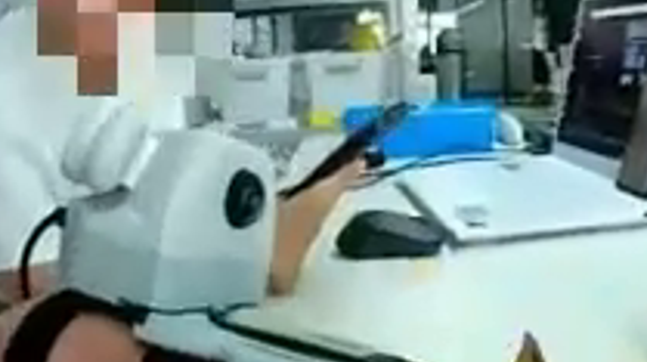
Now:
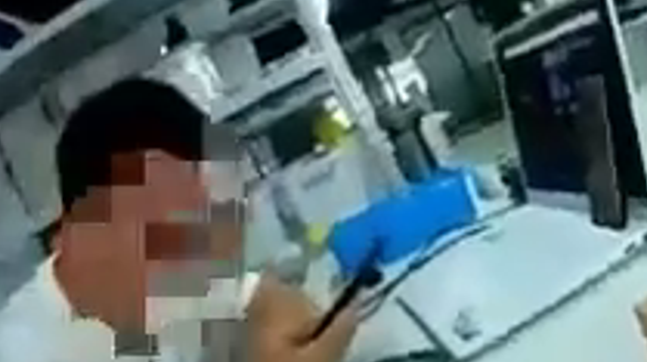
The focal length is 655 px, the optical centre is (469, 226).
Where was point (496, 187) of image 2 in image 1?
[516, 138]
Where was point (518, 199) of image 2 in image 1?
[540, 150]
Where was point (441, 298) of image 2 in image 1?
[447, 193]
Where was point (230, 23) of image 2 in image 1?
out of view
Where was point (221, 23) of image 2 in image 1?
out of view
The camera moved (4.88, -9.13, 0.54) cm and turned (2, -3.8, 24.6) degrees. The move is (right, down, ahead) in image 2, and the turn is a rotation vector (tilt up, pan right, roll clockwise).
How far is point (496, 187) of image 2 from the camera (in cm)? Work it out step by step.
In image 1: (516, 138)
Lens distortion: small
With the camera's turn undone = (516, 138) rotated by (-2, 3.8, -24.6) degrees = (522, 139)
Shift in y = 139 − 187 = -48 px
Pixels from centre = 139 − 226 = -87 px
Depth = (focal length × move down − pixels from centre × move ahead) / shift = (655 × (-9.13) − (-87) × 0.54) / (-48) = (-5980.15 − (-46.98)) / (-48) = -5933.17 / (-48) = 123.6 cm
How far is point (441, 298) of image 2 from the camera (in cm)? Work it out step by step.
In image 1: (447, 193)
Lens distortion: small
With the camera's turn undone = (447, 193) rotated by (-2, 3.8, -24.6) degrees = (482, 218)
Shift in y = 218 − 298 = -80 px
Pixels from centre = 218 − 226 = -8 px
Depth = (focal length × move down − pixels from centre × move ahead) / shift = (655 × (-9.13) − (-8) × 0.54) / (-80) = (-5980.15 − (-4.32)) / (-80) = -5975.83 / (-80) = 74.7 cm
